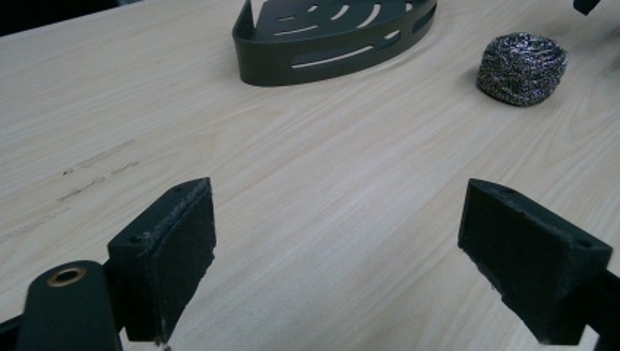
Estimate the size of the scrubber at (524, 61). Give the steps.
True size ≈ 5.8 cm
Endpoints: (510, 104), (533, 34)
Size in pixels = √((533 − 510)² + (104 − 34)²) = 74 px
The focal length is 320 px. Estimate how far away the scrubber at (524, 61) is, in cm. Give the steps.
Distance from the camera = focal length × true size ÷ size in pixels = 320 × 5.8 ÷ 74 = 25.1 cm
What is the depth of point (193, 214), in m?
0.08
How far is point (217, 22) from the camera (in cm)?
38.8
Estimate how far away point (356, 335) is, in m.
0.14
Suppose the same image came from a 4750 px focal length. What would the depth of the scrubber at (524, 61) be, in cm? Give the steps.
Distance from the camera = focal length × true size ÷ size in pixels = 4750 × 5.8 ÷ 74 = 372.3 cm
